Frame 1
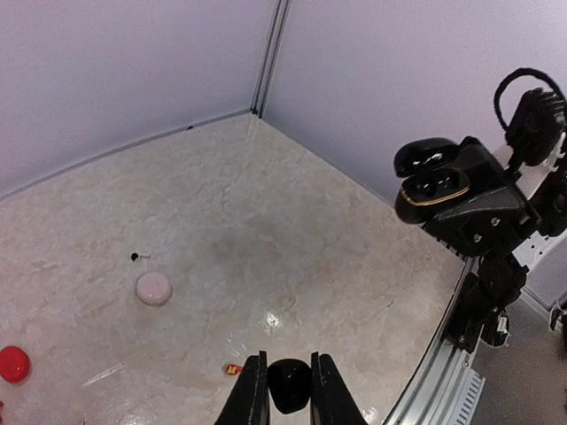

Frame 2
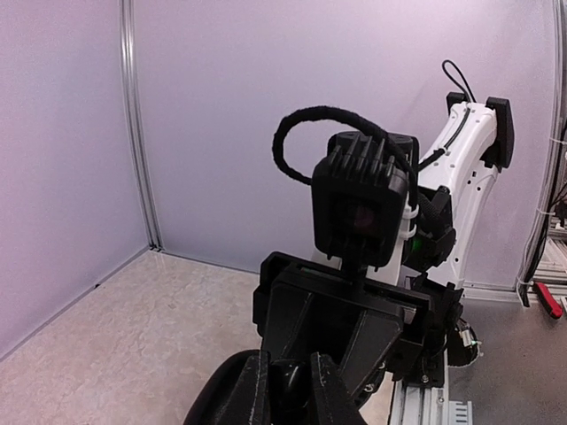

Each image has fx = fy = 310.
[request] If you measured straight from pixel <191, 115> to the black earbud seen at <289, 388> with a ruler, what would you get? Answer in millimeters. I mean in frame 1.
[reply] about 792 millimeters
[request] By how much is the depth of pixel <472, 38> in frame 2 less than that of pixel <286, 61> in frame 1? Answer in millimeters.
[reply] 359 millimeters
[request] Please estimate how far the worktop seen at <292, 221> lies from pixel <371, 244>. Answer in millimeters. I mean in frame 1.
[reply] about 159 millimeters
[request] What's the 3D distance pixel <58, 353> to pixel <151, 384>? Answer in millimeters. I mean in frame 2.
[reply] about 229 millimeters
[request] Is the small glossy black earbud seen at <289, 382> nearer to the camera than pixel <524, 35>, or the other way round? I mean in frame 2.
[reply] the small glossy black earbud seen at <289, 382>
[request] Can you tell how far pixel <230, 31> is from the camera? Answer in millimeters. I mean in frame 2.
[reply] about 612 millimeters
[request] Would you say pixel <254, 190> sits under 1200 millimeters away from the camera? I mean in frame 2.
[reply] yes
